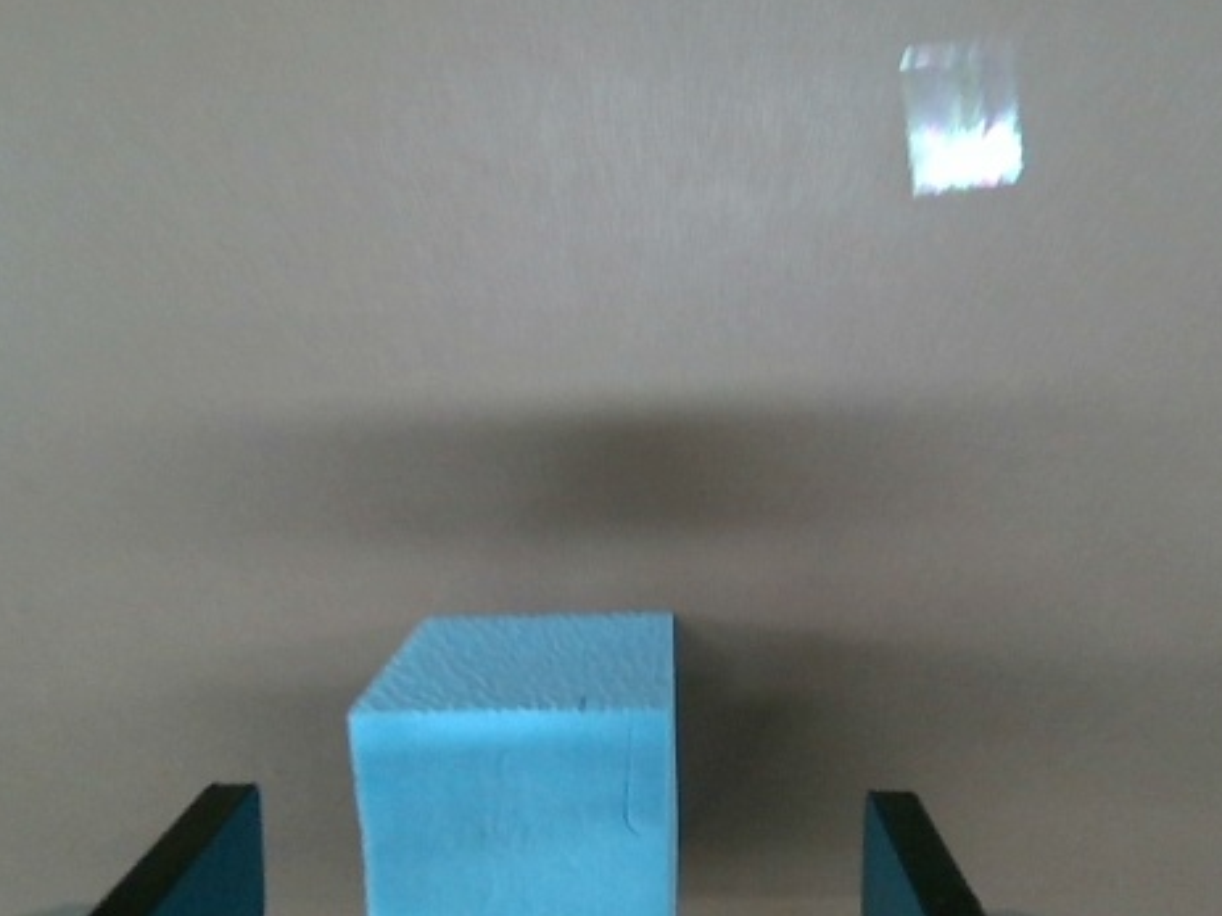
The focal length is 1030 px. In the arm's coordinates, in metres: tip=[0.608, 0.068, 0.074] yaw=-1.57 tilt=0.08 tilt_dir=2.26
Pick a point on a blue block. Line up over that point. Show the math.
Blue block: pixel (521, 838)
Where the gripper would land: (583, 739)
Offset right in the picture ≈ -0.013 m
Offset up in the picture ≈ -0.020 m
Picture right, in the arm's axes = (cos(yaw), sin(yaw)) = (cos(-1.57), sin(-1.57)) = (0.001, -1.000)
Picture up, in the arm's axes = (-sin(yaw), cos(yaw)) = (1.000, 0.001)
Move = offset right × picture right + offset up × picture up = -0.013 × (0.001, -1.000) + (-0.020) × (1.000, 0.001) = (-0.020, 0.013) m
New position = tip + move = (0.608, 0.068) + (-0.020, 0.013) = (0.588, 0.081) m
Distance to move = √((-0.020)² + 0.013²) = 0.024 m
Lined up before the move (within 0.02 m)? 0.024 ≥ 0.02, so no
